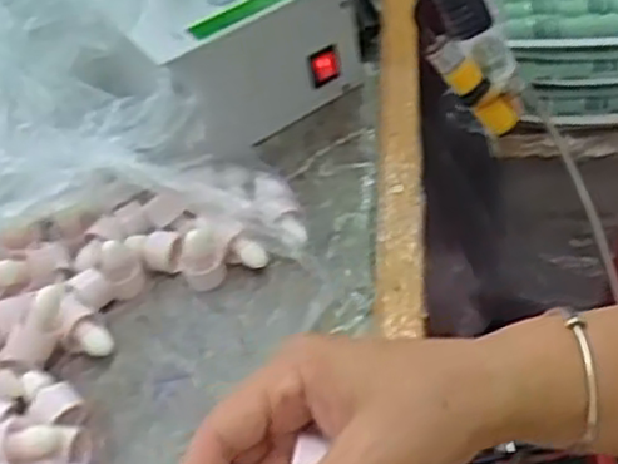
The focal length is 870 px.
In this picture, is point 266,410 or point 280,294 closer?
point 266,410

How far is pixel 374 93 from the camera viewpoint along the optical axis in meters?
0.685

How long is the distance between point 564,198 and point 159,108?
577mm

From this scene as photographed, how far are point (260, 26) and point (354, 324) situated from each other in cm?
22.0

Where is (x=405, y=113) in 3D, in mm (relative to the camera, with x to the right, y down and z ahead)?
(70, -85, 620)

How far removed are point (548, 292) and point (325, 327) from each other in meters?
0.591

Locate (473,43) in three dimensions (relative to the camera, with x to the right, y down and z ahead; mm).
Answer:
(96, -110, 498)

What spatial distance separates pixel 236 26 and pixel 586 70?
0.420 meters

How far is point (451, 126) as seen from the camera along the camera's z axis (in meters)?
0.931

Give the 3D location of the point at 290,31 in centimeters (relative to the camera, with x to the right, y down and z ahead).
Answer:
(-1.4, -14.5, 62.8)

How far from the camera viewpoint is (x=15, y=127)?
585mm

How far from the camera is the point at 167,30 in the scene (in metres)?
0.605

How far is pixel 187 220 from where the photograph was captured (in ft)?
1.909

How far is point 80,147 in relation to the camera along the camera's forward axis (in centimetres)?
58.2

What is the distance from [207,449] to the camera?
330 mm

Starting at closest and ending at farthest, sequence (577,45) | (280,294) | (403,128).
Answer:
(280,294) → (403,128) → (577,45)

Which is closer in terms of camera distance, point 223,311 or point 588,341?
point 588,341

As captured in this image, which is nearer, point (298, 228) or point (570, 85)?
point (298, 228)

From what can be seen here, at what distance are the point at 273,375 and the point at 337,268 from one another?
0.761ft

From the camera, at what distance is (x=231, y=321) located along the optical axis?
555 mm

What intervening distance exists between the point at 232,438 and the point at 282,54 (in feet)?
1.207

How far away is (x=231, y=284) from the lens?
57.4 centimetres

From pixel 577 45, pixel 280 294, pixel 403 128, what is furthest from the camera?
pixel 577 45
